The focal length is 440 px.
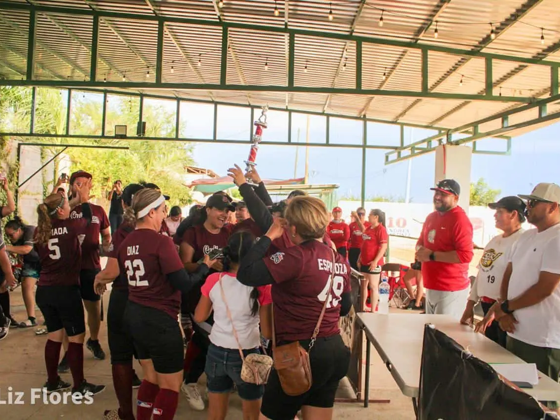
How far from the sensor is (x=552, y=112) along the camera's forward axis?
9.63m

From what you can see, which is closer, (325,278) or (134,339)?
(325,278)

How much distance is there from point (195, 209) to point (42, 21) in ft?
20.0

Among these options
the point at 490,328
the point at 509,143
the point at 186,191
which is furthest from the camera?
the point at 186,191

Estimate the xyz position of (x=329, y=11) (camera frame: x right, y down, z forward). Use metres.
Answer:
(0.76, -3.05, 6.84)

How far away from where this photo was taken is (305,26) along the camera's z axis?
298 inches

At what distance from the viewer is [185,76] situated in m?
11.3

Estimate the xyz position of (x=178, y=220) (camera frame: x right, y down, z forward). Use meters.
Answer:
(-1.94, 0.21, 8.43)

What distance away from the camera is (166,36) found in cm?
861

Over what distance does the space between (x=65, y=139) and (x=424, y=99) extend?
19689 millimetres

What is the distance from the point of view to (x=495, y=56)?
718 centimetres

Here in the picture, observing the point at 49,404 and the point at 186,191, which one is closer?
the point at 49,404

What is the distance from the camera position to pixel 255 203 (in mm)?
3271

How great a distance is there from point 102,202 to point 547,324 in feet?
80.7

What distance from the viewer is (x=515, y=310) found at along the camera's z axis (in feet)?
10.1

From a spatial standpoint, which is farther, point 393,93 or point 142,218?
point 393,93

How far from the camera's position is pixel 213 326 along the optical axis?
296 cm

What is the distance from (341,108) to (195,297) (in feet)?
32.0

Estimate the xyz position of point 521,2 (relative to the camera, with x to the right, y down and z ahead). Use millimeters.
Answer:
(3016, -2598, 5597)

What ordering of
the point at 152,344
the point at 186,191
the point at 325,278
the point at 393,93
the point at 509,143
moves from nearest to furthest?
the point at 325,278
the point at 152,344
the point at 393,93
the point at 509,143
the point at 186,191

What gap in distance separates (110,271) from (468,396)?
8.43 feet

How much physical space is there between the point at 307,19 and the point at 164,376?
20.0 ft

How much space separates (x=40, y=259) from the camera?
405cm
